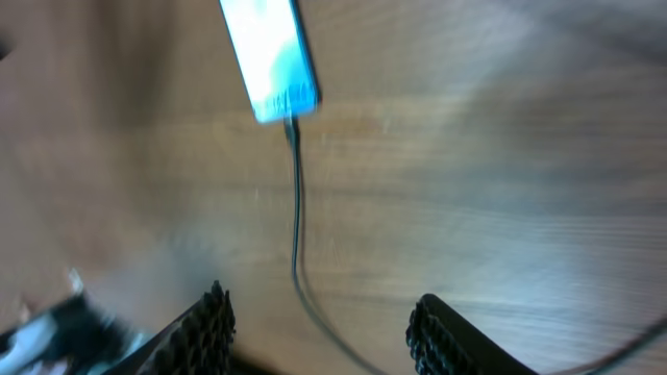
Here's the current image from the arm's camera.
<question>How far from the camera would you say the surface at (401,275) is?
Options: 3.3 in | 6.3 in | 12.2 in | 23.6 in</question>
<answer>12.2 in</answer>
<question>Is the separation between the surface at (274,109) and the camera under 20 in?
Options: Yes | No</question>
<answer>Yes</answer>
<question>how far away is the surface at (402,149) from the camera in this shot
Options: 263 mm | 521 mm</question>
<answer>263 mm</answer>
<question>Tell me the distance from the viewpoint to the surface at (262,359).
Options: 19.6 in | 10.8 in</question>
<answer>19.6 in</answer>
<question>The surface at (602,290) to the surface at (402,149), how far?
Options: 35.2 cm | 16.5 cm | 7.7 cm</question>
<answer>16.5 cm</answer>
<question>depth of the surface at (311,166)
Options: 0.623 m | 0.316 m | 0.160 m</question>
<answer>0.316 m</answer>
